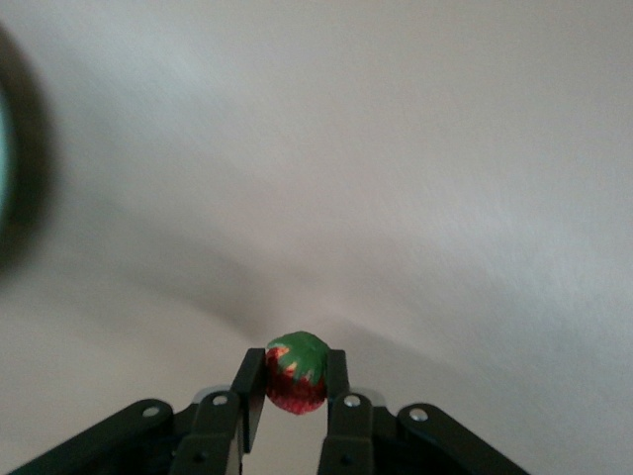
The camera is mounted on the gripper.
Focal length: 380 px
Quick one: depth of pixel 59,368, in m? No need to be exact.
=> 0.23 meters
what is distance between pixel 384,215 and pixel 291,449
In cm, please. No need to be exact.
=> 15 centimeters
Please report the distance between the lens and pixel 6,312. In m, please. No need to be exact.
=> 0.22 meters
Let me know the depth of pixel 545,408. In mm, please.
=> 223 millimeters
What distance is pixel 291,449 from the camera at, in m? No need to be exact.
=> 0.23 meters
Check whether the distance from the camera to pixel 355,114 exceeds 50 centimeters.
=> no
